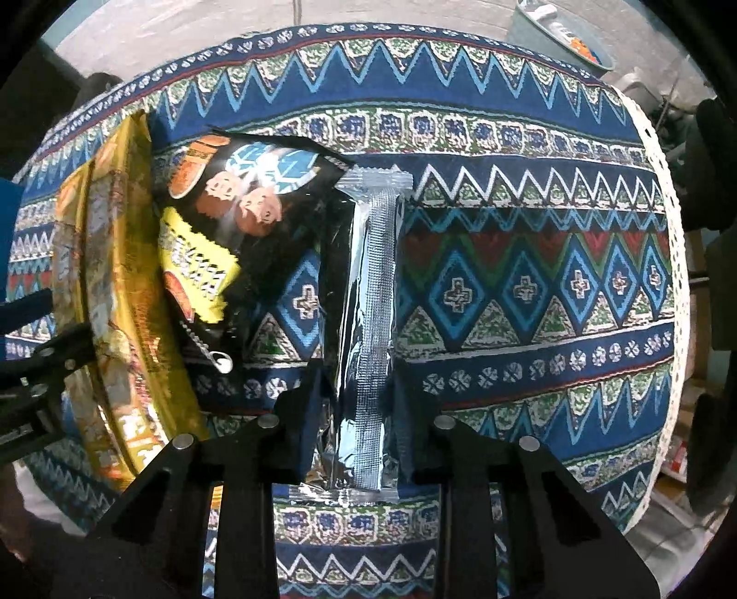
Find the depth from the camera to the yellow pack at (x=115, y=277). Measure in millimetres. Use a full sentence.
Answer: The distance between the lens and the yellow pack at (x=115, y=277) is 94mm.
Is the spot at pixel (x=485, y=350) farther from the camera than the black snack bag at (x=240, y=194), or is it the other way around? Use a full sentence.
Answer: From the camera's viewpoint, the farther of the spot at pixel (x=485, y=350) and the black snack bag at (x=240, y=194) is the spot at pixel (x=485, y=350).
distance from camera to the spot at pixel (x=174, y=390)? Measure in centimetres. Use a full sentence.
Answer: Seen from the camera, the spot at pixel (x=174, y=390) lies at a depth of 11.0cm.
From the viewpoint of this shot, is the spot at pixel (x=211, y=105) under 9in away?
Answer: Yes
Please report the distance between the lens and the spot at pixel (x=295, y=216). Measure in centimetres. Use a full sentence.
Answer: The distance between the lens and the spot at pixel (x=295, y=216) is 9.6cm.
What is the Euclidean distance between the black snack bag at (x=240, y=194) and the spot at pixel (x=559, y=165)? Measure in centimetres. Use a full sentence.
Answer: The distance of the black snack bag at (x=240, y=194) from the spot at pixel (x=559, y=165) is about 16.5cm.
